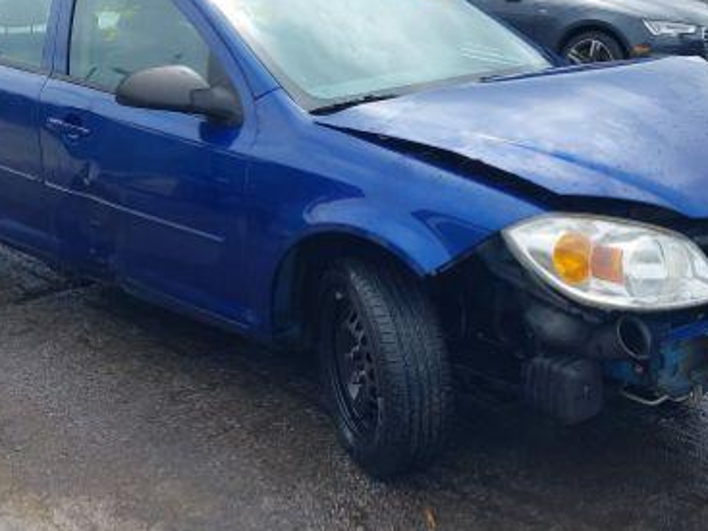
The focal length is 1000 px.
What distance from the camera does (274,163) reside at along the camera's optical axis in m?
3.28

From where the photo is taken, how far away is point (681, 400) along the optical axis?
9.47 feet

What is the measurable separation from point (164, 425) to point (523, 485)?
4.33 ft

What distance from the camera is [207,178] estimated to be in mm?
3481

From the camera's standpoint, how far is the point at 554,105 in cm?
331

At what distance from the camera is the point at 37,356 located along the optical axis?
4327 millimetres

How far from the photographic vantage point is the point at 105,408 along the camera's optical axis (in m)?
3.86

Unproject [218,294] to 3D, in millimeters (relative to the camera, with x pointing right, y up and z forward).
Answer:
(-486, -103, 3609)

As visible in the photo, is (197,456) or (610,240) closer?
(610,240)

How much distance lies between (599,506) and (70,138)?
243 cm

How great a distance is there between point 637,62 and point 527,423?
4.73 feet

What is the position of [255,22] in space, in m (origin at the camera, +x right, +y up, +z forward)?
(-0.36, 0.88, 3.61)

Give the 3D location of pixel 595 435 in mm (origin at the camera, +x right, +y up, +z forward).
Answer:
(864, -607, 3624)

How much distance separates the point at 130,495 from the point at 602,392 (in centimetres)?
154

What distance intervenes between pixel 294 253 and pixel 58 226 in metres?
1.42

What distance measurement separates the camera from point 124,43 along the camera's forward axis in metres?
3.93

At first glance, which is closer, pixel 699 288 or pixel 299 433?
pixel 699 288

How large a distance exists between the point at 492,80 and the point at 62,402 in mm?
2065

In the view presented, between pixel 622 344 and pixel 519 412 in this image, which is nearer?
pixel 622 344

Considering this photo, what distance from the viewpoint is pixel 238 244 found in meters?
3.45

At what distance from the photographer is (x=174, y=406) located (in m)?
3.86
